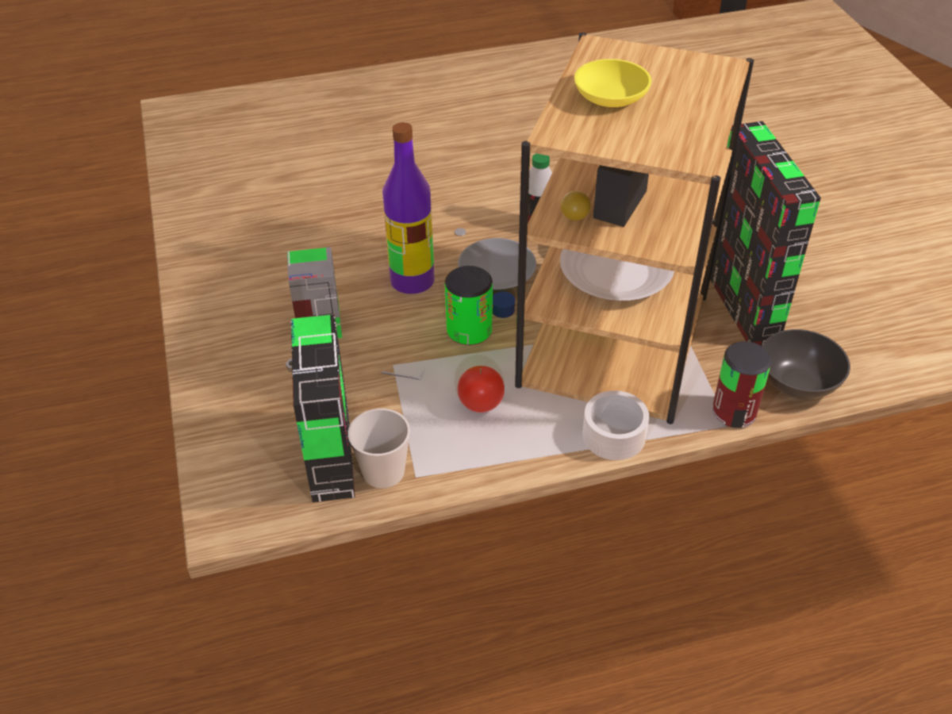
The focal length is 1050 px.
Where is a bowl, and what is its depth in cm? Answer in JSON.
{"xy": [806, 363], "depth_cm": 162.8}
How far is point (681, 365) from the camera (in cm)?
146.2
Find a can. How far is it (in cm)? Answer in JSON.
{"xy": [469, 305], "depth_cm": 160.6}
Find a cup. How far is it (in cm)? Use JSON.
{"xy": [380, 439], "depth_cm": 149.2}
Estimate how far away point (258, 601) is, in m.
2.410
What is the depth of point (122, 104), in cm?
389.8
